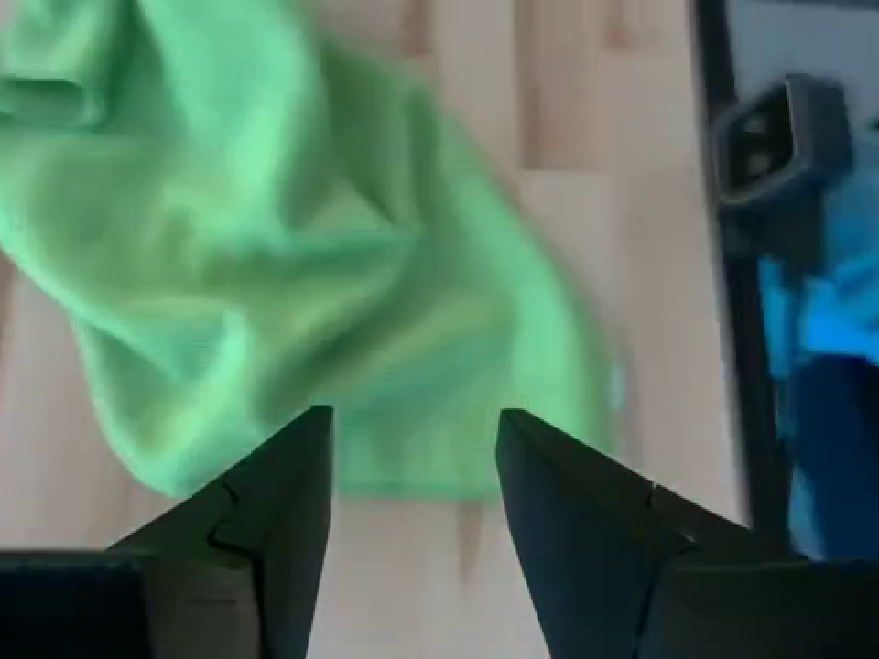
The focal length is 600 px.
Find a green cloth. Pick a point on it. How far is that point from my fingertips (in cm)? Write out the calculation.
Where the fingertips would meet: pixel (428, 438), depth ≈ 11.0 cm
Green cloth: pixel (227, 183), depth ≈ 24.1 cm
Ahead = object depth − fingertip depth = 24.1 − 11.0 = 13.1 cm
Right of the fingertips ≈ -6.9 cm
Down from the fingertips ≈ -8.0 cm
Distance = √(ahead² + right² + down²) = √(13.1² + (-6.9)² + (-8.0)²) = 16.8 cm
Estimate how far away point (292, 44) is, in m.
0.223
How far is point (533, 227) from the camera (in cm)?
26.3
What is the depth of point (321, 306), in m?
0.231
